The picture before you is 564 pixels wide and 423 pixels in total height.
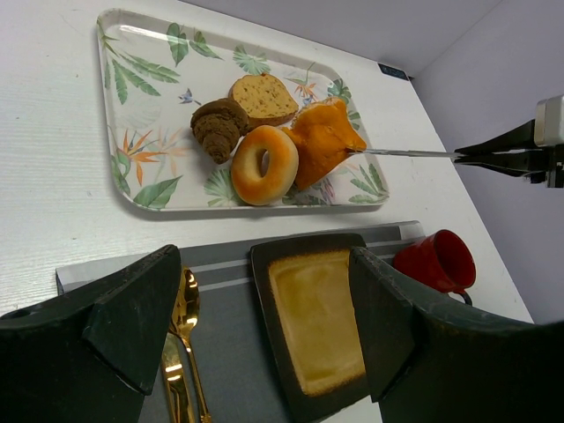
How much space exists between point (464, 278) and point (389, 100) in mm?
457

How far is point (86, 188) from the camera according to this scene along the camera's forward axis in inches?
14.10

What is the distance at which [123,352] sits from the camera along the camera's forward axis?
0.09 m

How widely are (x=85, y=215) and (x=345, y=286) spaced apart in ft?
1.08

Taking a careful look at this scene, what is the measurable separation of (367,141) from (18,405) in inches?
25.74

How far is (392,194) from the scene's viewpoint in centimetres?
63.7

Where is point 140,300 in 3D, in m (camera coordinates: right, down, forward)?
(-0.041, 0.026, 0.105)

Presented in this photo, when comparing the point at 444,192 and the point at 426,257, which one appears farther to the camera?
the point at 444,192

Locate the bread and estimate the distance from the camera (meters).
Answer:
[322, 142], 0.430 meters

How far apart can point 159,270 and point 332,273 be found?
1.217 feet

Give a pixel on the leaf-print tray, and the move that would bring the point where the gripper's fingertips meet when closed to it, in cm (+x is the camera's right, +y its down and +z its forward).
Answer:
(133, 176), offset (-15.4, -6.0, 23.9)

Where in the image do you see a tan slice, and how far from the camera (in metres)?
(263, 99), 0.515 metres

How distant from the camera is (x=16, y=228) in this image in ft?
1.02

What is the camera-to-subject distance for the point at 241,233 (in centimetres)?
43.3

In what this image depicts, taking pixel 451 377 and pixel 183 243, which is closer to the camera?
pixel 451 377

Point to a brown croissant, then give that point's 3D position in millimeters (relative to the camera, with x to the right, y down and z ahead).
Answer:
(216, 128), at (-70, -102, 409)

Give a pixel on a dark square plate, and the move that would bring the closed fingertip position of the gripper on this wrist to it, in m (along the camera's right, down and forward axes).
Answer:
[317, 318], offset (0.058, 0.111, 0.277)

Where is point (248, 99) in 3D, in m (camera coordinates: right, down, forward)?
(-0.038, -0.167, 0.498)

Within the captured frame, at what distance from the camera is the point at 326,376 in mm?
395

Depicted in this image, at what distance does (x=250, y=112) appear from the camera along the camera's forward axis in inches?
19.26

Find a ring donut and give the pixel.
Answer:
(262, 164)

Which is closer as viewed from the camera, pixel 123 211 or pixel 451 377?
pixel 451 377

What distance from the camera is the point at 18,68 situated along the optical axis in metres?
0.37
